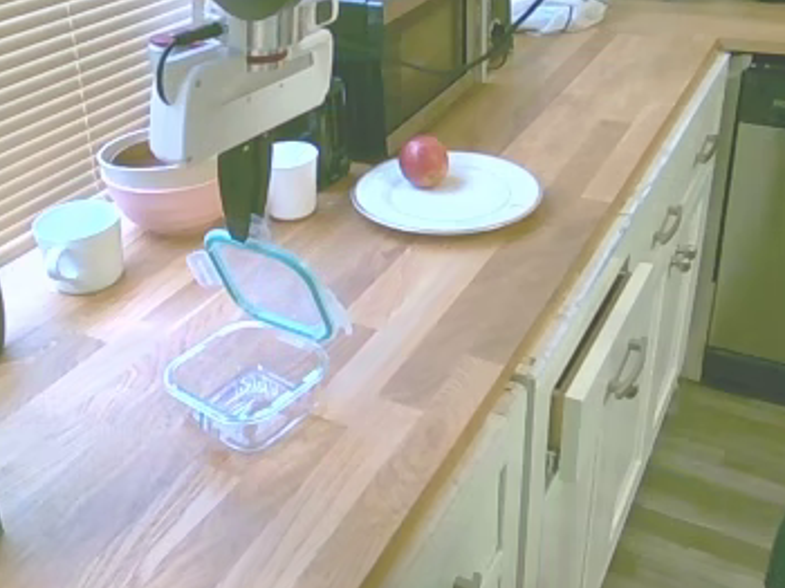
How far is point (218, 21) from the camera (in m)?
0.654
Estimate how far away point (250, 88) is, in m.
0.689
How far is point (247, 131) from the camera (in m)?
0.704
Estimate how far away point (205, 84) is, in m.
0.639
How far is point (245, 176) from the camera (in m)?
0.732
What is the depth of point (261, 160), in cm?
74.5
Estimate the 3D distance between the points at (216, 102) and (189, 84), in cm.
3.6
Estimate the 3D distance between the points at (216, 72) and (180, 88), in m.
0.032
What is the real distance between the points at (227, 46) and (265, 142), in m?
0.104
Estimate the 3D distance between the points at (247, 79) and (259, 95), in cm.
1.9
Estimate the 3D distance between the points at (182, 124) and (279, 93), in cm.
11.6
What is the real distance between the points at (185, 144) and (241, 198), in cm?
11.5
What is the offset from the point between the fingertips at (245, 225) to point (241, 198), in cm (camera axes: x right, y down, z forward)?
-0.1, -2.3, -2.9
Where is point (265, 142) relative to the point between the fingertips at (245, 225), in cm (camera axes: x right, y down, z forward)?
2.0, -7.0, -3.3
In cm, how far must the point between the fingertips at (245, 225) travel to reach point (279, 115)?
10.5
